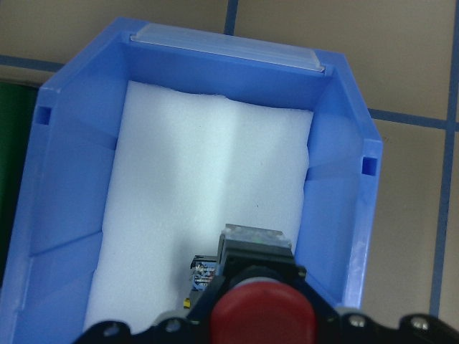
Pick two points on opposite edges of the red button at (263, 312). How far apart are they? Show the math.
Real span ≈ 3.5 cm
Edges: (211, 312), (313, 312)
Apparent span = 313 - 211 = 102 px
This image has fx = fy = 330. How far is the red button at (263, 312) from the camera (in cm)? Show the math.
Distance from the camera = focal length × real span / apparent span = 330 × 3.5 / 102 = 11.3 cm
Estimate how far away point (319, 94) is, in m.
0.289
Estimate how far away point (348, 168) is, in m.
0.218
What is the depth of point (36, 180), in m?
0.187
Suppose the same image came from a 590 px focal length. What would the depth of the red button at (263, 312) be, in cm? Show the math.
Distance from the camera = focal length × real span / apparent span = 590 × 3.5 / 102 = 20.2 cm
